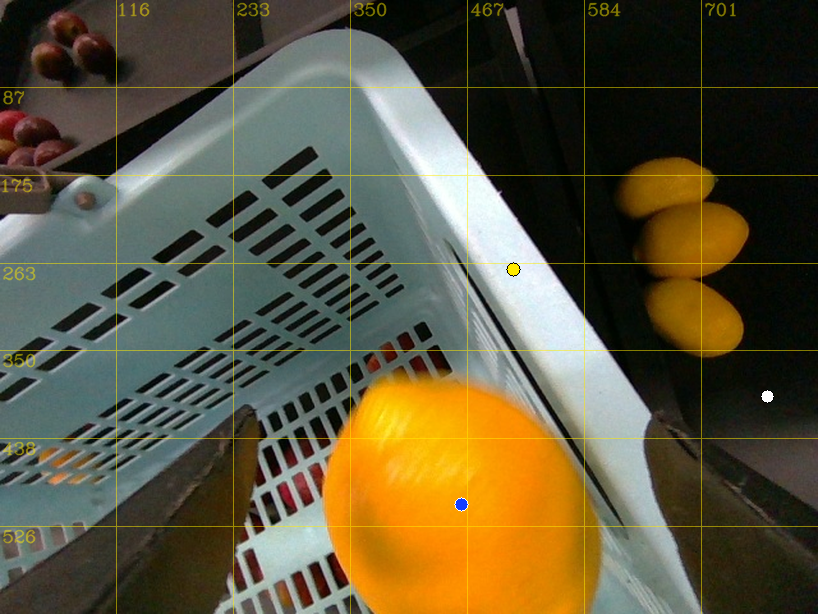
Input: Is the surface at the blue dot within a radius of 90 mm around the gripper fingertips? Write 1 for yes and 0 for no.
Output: 1
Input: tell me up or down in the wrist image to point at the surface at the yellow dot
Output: Shift up.
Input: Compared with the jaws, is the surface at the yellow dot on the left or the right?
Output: right
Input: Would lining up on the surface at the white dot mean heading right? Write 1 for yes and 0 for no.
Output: 1
